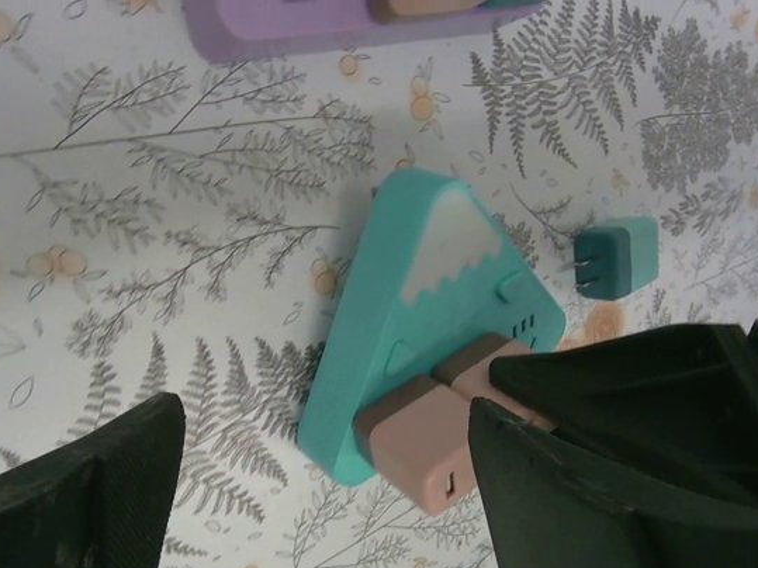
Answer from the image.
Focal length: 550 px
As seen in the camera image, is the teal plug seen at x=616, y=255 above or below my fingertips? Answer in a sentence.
The teal plug seen at x=616, y=255 appears above the fingertips in the camera image.
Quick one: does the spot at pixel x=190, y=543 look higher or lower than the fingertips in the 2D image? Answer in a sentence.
In the 2D image, the spot at pixel x=190, y=543 appears lower than the fingertips.
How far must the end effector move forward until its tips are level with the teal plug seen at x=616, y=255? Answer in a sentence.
Ignoring sideways offset, the teal plug seen at x=616, y=255 is ahead of the fingertips along the gripper's pointing direction by 15.6 cm.
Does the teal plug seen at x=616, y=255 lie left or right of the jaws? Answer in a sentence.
The teal plug seen at x=616, y=255 lies to the gripper's right.
